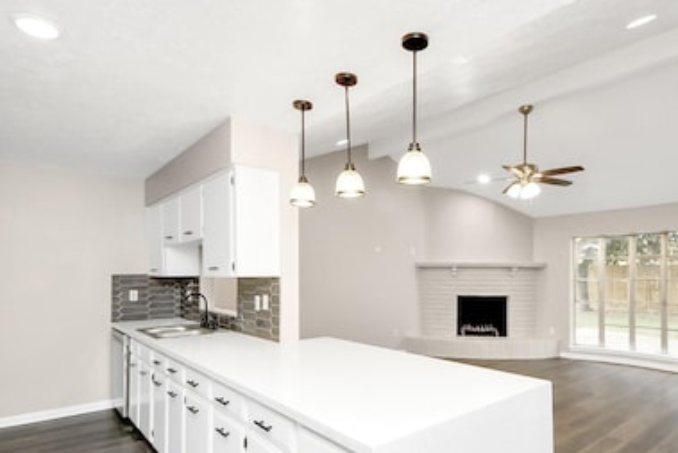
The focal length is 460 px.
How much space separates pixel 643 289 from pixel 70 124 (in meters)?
6.86

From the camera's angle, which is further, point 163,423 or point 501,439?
point 163,423

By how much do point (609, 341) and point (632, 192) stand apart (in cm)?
227

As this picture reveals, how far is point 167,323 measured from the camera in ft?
14.3

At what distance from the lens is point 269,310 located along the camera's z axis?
3.24 meters

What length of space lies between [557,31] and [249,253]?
2.10 meters

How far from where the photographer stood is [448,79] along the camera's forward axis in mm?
2539

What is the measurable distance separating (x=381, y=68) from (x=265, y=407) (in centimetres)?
174

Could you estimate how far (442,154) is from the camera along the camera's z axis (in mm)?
6218

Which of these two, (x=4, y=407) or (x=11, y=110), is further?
(x=4, y=407)

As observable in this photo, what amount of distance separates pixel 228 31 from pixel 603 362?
650 centimetres

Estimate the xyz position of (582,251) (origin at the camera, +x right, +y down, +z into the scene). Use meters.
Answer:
(3.81, 0.41, 6.75)

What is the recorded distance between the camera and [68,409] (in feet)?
14.2

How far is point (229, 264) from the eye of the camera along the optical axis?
3.01 metres

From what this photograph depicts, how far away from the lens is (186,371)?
101 inches

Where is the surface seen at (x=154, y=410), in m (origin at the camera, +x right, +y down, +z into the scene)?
(-1.23, 1.27, 3.12)

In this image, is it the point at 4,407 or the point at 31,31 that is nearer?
the point at 31,31

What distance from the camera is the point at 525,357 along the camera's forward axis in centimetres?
670

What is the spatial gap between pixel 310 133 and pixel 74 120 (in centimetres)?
151

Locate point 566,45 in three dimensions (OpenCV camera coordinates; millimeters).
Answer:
(1088, -842, 2174)

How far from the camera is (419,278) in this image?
723 cm

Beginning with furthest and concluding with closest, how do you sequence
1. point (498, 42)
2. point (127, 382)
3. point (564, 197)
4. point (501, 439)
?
point (564, 197)
point (127, 382)
point (498, 42)
point (501, 439)

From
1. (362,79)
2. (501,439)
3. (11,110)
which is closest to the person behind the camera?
(501,439)
